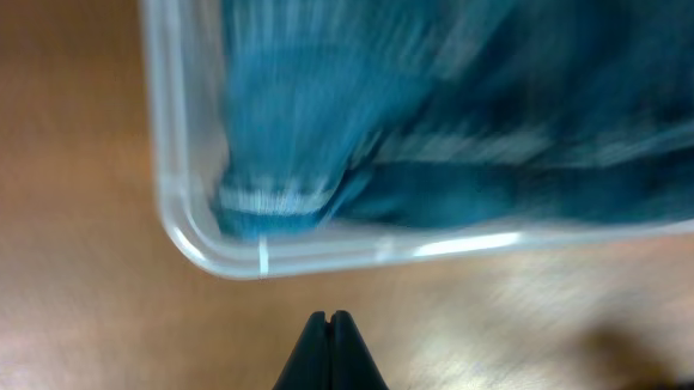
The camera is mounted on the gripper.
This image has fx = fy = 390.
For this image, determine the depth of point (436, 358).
Around 29.5 centimetres
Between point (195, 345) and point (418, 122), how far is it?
Around 21.2 centimetres
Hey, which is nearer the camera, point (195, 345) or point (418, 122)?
Point (418, 122)
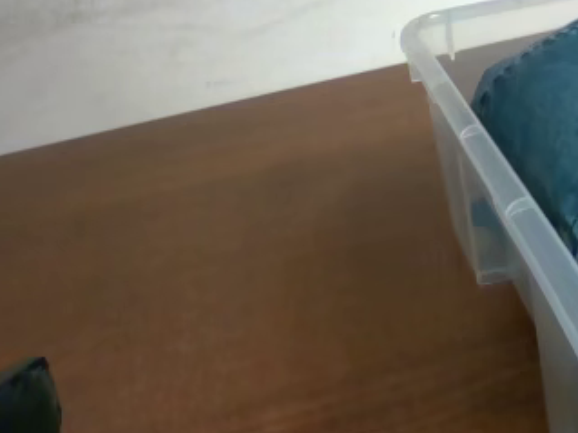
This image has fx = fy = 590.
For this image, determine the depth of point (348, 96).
Around 57.9 centimetres
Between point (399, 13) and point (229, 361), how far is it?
Around 40.8 centimetres
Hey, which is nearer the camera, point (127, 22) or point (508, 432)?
Point (508, 432)
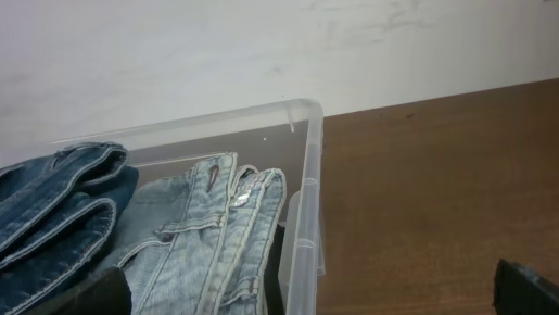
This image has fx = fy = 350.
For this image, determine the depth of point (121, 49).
Around 59.6 centimetres
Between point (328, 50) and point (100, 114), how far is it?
Around 43.1 centimetres
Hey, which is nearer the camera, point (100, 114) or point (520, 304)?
Point (520, 304)
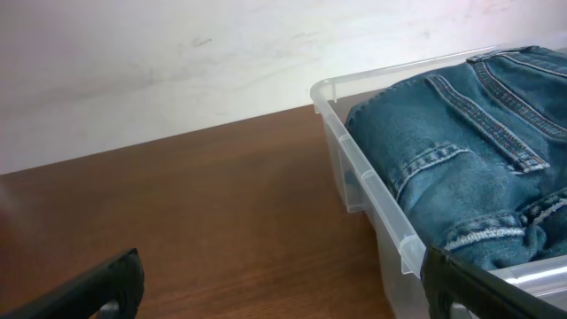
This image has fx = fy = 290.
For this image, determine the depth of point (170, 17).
Around 51.3 centimetres
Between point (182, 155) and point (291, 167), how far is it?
Around 22.4 centimetres
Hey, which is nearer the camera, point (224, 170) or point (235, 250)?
Point (235, 250)
